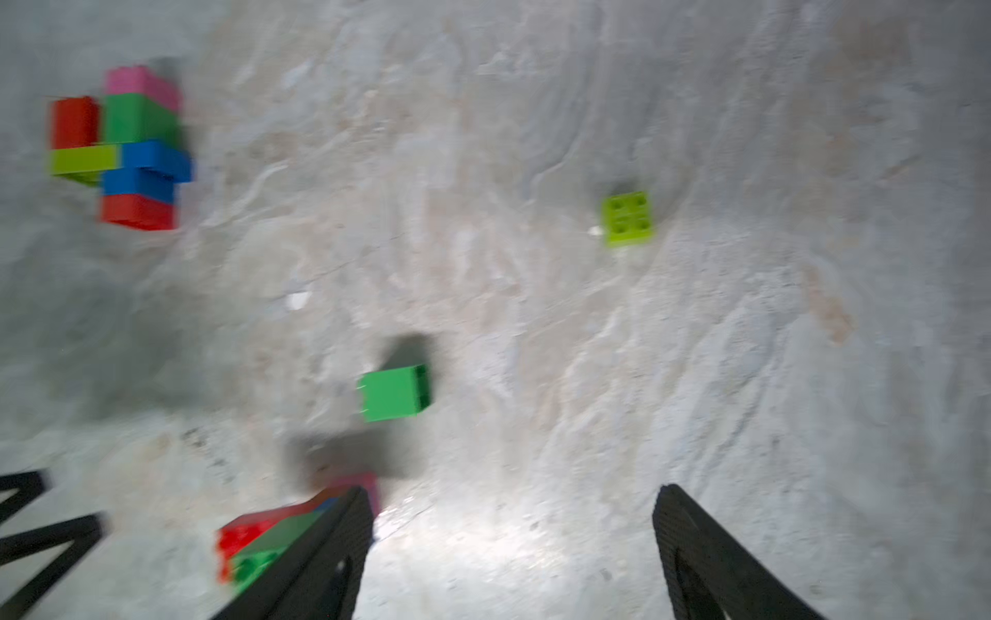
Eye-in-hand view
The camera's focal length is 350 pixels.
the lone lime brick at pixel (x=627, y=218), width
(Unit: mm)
35 millimeters
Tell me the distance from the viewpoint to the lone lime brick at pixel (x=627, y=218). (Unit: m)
0.250 meters
